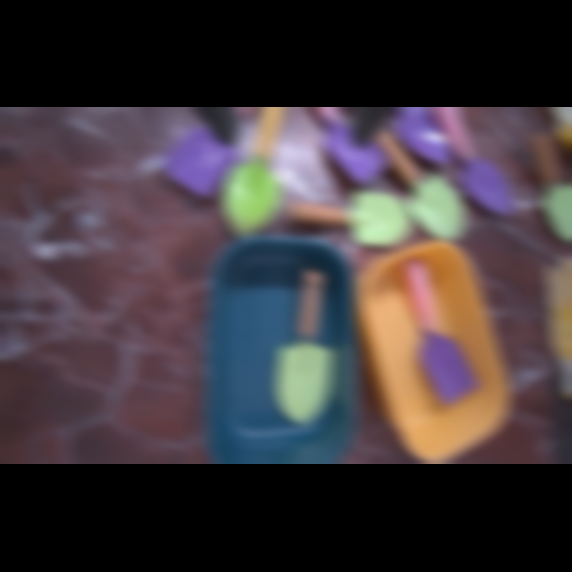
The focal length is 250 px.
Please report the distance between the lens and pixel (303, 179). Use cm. 36.2 cm
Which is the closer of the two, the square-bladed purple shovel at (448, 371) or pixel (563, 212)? The square-bladed purple shovel at (448, 371)
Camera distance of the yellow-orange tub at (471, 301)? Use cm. 33.1 cm
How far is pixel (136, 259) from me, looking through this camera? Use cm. 32.6 cm
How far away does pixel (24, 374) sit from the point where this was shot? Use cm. 30.4 cm
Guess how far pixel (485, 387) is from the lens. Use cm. 34.6 cm
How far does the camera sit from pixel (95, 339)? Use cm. 31.6 cm
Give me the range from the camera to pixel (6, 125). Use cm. 31.0 cm
